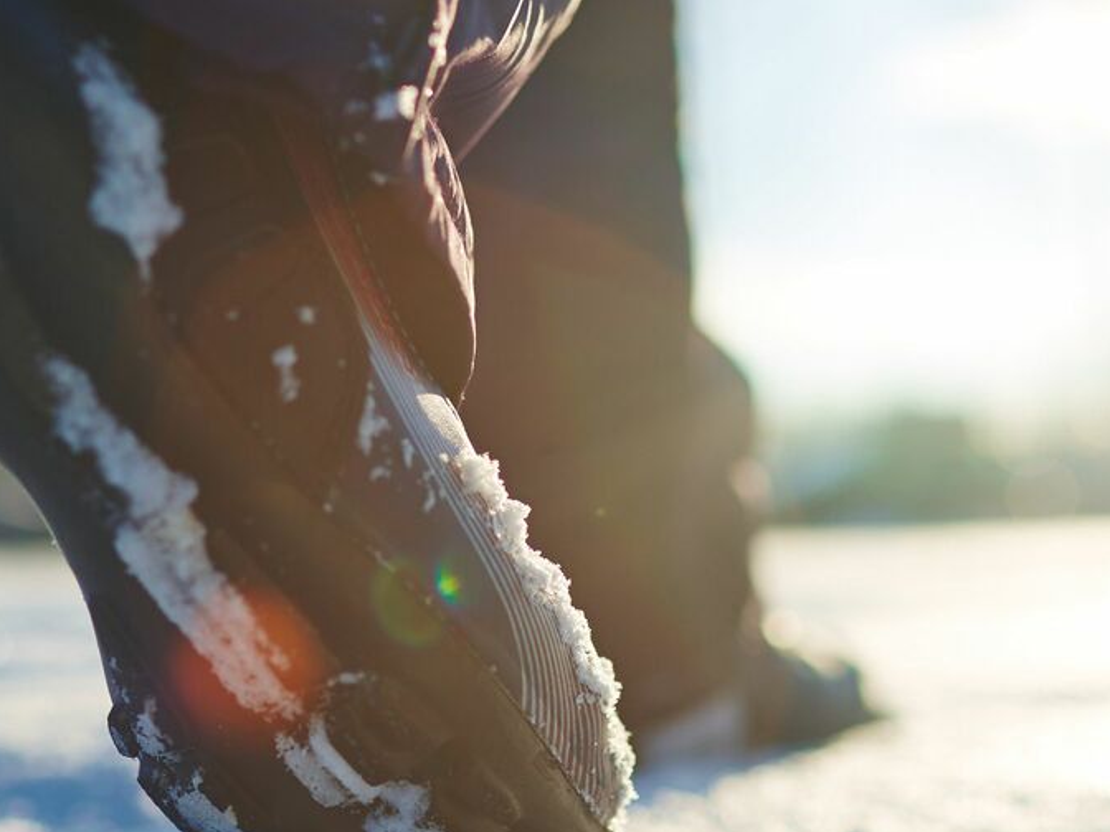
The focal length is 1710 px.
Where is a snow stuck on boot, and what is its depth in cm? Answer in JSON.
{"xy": [124, 159], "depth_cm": 33.2}
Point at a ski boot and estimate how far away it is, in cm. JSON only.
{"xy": [175, 418], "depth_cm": 33.5}
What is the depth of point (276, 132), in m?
0.36
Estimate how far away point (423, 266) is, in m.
0.39
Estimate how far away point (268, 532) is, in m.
0.35
